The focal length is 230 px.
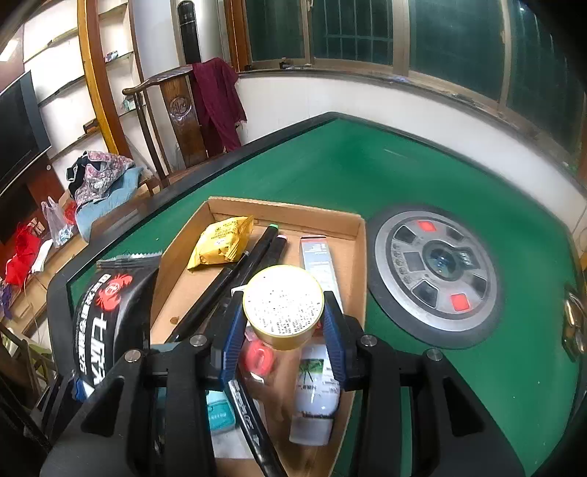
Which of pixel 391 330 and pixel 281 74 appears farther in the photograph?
pixel 281 74

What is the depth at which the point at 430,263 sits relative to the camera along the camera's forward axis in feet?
0.749

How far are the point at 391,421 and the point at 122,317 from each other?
0.117 m

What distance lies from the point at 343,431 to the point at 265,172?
1.253 feet

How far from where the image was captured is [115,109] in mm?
1089

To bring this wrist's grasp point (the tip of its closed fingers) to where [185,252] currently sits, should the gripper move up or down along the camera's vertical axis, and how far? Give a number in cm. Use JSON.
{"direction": "up", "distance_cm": 2.4}

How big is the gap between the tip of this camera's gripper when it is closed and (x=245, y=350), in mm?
72

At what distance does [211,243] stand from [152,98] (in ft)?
5.516

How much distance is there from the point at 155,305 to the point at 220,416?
5.56 inches

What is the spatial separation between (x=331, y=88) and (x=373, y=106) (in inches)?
11.39

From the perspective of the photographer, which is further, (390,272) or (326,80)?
(326,80)

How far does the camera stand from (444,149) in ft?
1.471

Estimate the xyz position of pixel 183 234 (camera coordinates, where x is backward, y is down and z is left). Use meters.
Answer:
(-0.246, -0.009, 0.115)

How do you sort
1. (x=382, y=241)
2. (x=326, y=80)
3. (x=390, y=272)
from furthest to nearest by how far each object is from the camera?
(x=326, y=80) → (x=382, y=241) → (x=390, y=272)

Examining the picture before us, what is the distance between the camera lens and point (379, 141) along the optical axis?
1.556ft

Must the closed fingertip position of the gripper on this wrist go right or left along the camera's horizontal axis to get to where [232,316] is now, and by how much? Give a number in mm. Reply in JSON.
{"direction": "left", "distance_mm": 23}

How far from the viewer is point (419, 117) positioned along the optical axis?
90.3 centimetres

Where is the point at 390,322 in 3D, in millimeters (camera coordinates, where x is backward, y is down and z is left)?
(-189, 77, -103)

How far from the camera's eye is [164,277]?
0.219 m

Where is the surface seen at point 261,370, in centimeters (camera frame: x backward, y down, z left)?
(-15.7, 10.1, 1.6)

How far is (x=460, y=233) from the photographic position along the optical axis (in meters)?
0.256

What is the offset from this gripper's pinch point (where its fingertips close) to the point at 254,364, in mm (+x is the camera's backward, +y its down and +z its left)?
(-31, 60, 24)

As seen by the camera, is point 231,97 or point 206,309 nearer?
point 206,309

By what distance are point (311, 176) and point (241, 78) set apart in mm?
1669

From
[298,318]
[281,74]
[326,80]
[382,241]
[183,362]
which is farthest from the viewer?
[281,74]

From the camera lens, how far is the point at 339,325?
0.087 metres

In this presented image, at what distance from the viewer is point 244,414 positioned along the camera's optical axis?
0.114 meters
